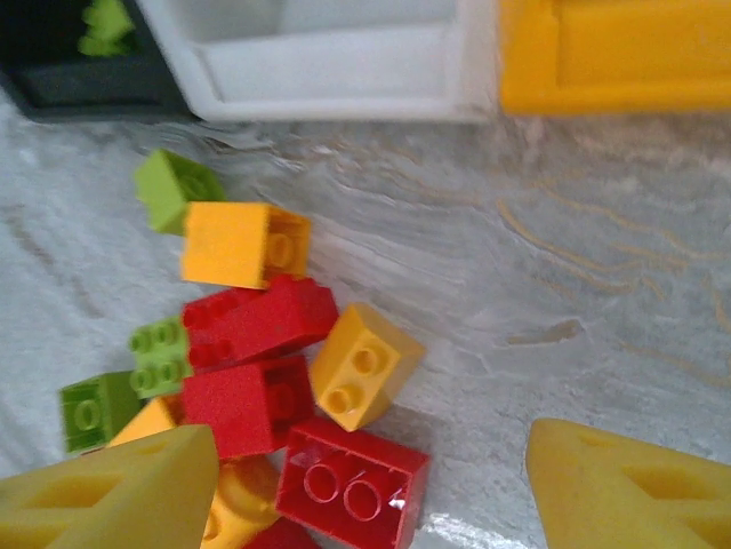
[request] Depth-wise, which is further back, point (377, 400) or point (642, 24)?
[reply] point (377, 400)
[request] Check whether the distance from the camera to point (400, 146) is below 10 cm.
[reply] no
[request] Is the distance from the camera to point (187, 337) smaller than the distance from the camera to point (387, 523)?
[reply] no
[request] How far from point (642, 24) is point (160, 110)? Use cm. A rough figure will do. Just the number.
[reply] 18
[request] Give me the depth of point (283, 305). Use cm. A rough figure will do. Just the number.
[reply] 16
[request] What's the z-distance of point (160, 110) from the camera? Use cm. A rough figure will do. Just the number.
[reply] 19
